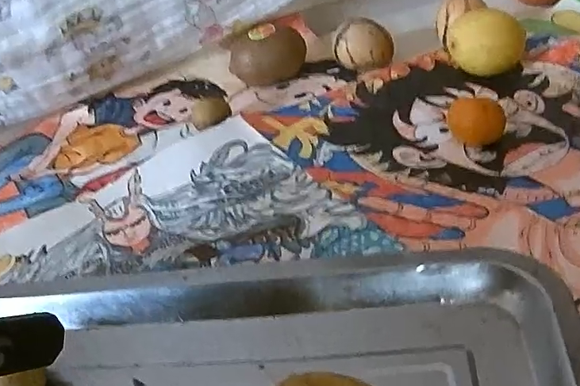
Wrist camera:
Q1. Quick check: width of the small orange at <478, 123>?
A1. 3.6 cm

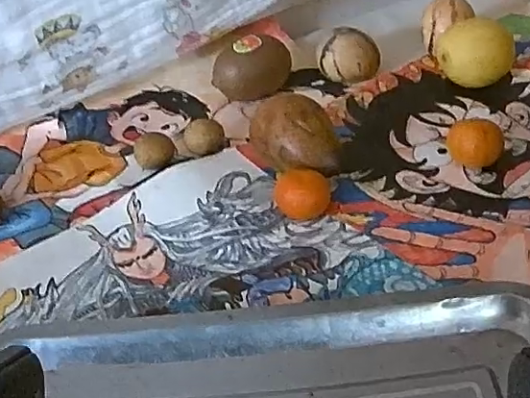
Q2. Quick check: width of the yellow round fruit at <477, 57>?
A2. 6.2 cm

